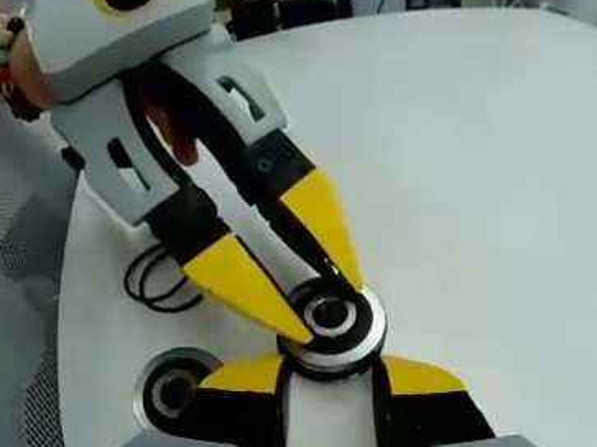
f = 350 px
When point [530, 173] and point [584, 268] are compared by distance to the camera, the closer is point [584, 268].
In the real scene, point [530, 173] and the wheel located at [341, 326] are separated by 17.3 cm, point to point.
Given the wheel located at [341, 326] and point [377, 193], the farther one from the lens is point [377, 193].
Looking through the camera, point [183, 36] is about 12.2 cm away.
